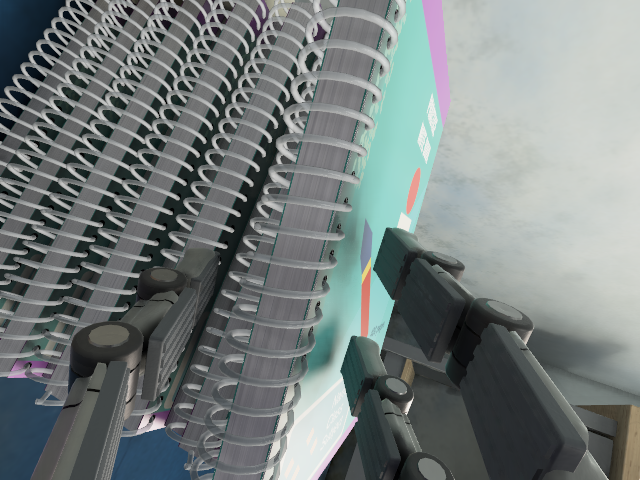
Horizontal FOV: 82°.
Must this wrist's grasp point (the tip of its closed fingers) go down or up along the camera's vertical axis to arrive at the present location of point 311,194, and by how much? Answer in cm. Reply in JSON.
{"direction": "up", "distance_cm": 4.3}

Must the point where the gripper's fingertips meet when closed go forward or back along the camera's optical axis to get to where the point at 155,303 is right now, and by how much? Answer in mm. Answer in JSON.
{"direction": "back", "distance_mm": 37}

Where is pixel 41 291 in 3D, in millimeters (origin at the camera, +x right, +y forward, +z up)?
(-160, 210, -30)

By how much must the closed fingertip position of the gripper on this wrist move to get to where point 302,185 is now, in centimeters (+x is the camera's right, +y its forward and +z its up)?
(0.5, -1.2, 4.7)

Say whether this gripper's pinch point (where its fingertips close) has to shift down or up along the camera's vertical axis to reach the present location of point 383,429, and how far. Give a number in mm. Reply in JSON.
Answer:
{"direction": "down", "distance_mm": 34}

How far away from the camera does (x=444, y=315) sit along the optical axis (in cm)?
9.7

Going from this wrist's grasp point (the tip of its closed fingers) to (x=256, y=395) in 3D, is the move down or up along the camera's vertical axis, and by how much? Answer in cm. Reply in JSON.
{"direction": "down", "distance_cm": 2.9}

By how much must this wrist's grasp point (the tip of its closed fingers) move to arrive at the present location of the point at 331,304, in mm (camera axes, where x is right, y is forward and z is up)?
(16, 6, 1)

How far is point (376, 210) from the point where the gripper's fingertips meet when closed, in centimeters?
6.5

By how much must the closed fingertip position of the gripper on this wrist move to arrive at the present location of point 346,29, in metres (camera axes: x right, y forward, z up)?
(0.021, -0.015, 0.101)

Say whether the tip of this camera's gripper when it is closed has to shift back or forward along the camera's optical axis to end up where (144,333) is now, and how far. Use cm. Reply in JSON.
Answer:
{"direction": "back", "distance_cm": 4.5}

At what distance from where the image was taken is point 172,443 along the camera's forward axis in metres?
0.552

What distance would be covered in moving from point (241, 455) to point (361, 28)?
0.159 meters

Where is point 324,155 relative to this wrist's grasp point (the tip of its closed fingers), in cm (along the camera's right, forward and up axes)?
(1.3, -1.5, 5.7)

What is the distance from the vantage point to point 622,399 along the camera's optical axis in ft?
5.062

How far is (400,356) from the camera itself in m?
1.252

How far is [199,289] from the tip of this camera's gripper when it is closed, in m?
0.036

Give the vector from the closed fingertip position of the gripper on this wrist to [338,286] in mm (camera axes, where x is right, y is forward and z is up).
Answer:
(19, 8, 8)
